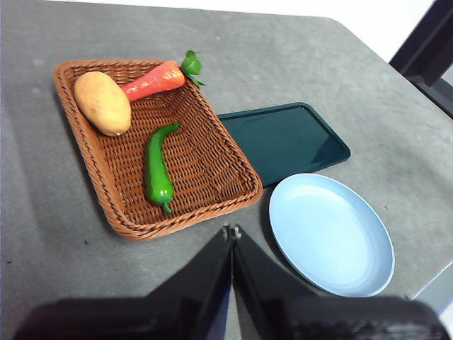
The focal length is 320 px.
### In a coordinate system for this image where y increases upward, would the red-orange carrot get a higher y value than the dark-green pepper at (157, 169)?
yes

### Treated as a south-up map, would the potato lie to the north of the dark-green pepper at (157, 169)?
no

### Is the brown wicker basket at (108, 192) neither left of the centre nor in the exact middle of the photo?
no

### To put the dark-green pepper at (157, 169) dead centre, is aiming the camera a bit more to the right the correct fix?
no

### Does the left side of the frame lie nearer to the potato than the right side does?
yes

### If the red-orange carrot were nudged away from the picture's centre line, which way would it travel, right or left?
left

